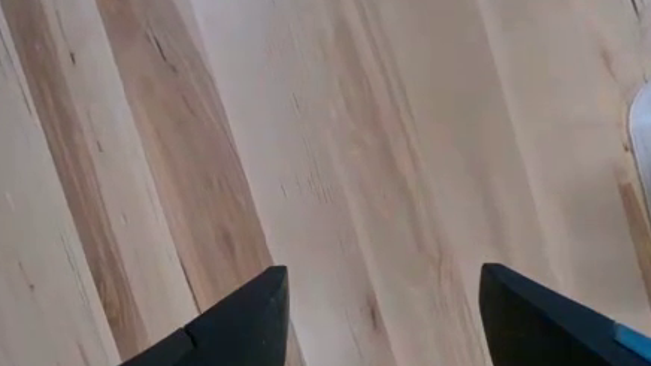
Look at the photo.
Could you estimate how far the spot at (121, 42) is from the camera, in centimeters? 24.1 centimeters.
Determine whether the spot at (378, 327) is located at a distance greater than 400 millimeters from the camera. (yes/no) No.
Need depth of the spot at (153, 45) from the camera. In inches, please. 9.5 inches.
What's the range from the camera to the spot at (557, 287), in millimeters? 241 millimeters.
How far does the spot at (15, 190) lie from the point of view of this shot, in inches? 9.5 inches.
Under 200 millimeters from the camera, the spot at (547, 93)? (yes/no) No.
